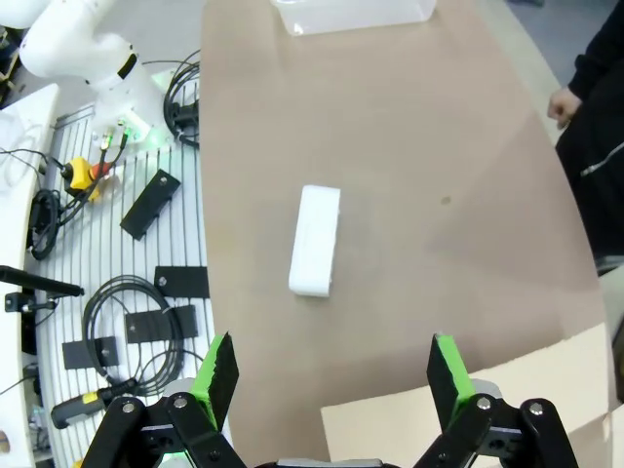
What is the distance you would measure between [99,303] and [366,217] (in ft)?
1.765

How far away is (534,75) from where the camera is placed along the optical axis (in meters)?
1.557

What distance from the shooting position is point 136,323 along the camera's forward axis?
61.6 cm

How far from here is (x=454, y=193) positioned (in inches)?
19.34

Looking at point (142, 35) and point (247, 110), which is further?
point (142, 35)

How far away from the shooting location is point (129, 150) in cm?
72.7

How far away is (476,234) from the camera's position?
0.472 m

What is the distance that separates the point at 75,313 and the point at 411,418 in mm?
693

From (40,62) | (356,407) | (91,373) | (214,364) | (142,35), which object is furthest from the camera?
(142,35)

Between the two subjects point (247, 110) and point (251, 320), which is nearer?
point (251, 320)

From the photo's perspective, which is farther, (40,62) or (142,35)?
(142,35)

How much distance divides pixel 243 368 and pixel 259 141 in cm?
34.1

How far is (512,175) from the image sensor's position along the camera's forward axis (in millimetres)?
491

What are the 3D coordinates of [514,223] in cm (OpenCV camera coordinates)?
(30.3, -3.0, 47.1)

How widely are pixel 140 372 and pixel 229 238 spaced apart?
1.132 ft

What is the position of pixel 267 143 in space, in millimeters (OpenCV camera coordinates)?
(-70, -157, 539)

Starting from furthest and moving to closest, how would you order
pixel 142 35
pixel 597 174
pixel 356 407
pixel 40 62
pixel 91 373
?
1. pixel 142 35
2. pixel 91 373
3. pixel 597 174
4. pixel 40 62
5. pixel 356 407

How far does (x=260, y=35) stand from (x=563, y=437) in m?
0.734

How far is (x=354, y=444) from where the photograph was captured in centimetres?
30.5

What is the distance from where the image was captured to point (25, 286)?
425 mm

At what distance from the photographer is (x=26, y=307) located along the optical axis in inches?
23.32

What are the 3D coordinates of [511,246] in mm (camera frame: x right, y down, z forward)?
(291, 4, 462)

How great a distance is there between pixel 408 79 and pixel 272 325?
1.505 feet
